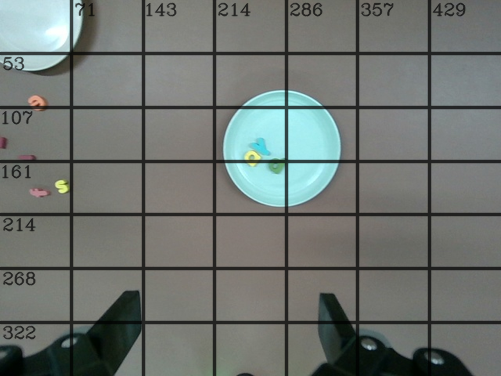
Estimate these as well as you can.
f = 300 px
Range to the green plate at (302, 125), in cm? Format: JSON {"answer_cm": 52.5}
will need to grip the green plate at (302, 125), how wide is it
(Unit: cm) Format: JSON {"answer_cm": 20.0}
